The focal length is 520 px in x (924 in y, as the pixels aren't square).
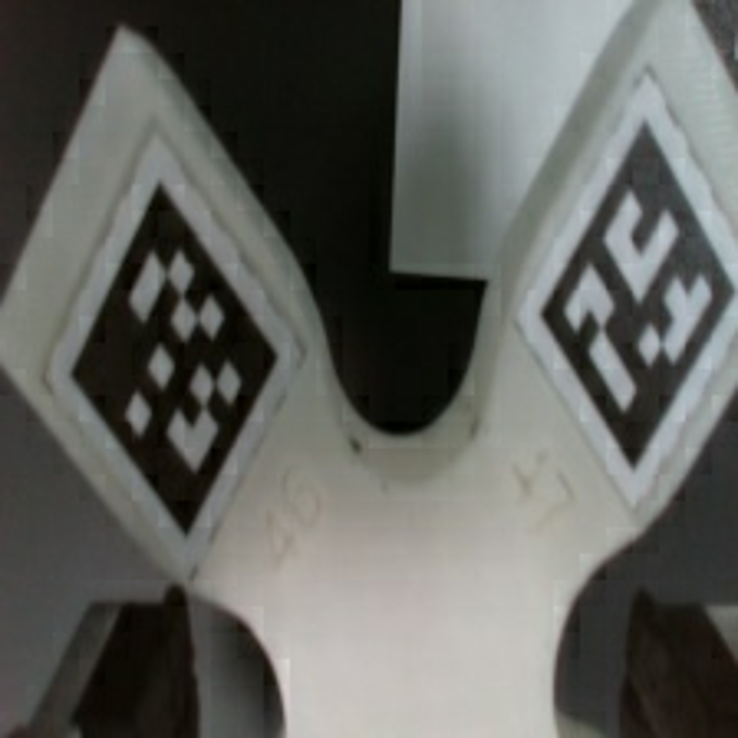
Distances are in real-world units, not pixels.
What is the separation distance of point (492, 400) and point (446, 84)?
4.9 centimetres

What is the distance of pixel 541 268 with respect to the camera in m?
0.070

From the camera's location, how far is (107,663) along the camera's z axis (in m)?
0.070

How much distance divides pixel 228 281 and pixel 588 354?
49 millimetres

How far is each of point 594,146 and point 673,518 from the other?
77 mm

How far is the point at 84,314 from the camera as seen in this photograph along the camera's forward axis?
0.070 metres

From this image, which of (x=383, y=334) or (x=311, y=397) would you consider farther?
(x=383, y=334)

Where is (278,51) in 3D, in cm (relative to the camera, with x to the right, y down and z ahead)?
(-1.9, -3.5, 10.5)

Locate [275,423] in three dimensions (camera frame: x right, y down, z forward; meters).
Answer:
(-0.014, 0.005, 0.073)

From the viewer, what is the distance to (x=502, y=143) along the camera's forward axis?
0.357 feet

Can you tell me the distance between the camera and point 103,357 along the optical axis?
71 millimetres

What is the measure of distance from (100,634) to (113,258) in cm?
3.0

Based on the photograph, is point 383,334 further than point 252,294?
Yes

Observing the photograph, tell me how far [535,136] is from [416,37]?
0.027 meters

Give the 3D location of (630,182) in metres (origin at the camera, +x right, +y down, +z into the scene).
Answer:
(0.034, -0.013, 0.068)

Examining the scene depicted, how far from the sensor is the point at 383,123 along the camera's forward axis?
107 mm

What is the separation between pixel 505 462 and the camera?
74 millimetres

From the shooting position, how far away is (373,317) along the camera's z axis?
0.112 metres

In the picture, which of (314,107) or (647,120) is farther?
(314,107)

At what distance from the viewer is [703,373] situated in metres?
0.073

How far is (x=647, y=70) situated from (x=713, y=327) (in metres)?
0.022
